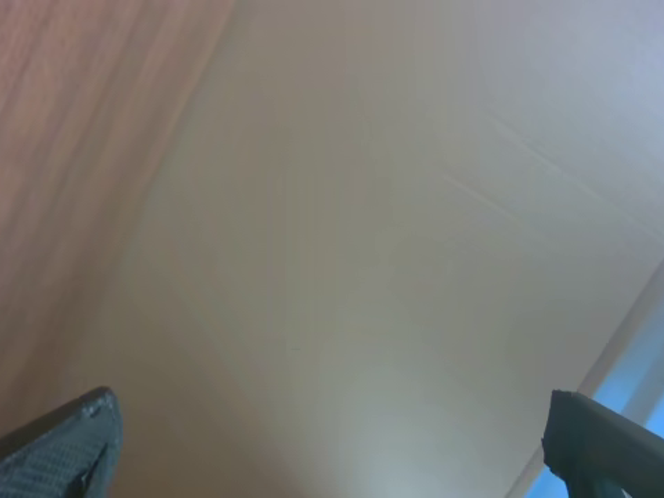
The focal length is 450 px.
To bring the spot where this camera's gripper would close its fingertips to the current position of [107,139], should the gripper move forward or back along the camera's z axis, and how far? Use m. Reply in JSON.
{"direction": "forward", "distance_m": 0.303}

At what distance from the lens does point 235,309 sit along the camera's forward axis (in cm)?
63.4

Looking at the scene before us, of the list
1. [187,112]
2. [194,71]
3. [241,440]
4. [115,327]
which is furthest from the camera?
[241,440]

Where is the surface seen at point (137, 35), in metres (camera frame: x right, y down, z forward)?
(-0.153, -0.169, 0.354)

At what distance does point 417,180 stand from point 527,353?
0.33 metres

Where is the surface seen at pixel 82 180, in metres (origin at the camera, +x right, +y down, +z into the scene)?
(-0.216, -0.059, 0.390)

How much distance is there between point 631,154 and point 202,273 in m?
0.64

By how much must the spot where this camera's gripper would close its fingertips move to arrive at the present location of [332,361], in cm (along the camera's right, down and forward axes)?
(0.0, 13.1, 56.7)

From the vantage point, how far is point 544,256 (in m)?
0.66

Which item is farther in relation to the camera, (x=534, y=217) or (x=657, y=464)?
(x=534, y=217)

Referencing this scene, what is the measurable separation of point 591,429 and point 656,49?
75.0 centimetres

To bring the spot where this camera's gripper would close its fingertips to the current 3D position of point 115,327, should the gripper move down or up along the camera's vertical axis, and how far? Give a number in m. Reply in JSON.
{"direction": "down", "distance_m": 0.073}

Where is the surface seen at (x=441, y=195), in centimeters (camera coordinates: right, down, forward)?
(15.5, -7.5, 63.0)

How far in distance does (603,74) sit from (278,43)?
0.45 metres

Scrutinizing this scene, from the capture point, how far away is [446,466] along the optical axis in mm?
716

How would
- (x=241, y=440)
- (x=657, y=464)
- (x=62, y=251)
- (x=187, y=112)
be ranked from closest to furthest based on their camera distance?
(x=657, y=464)
(x=62, y=251)
(x=187, y=112)
(x=241, y=440)

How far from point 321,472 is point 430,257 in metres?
0.37

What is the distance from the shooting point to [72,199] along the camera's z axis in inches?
15.36

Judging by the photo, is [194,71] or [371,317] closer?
[194,71]

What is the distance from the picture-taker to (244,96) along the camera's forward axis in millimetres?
584

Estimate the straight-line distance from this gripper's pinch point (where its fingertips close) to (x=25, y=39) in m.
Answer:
0.26

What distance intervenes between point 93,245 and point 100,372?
23.0cm

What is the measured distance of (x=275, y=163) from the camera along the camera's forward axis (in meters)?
0.60

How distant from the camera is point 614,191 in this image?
65.4cm

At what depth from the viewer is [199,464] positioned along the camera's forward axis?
67.2 centimetres

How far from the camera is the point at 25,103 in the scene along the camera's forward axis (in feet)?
0.87
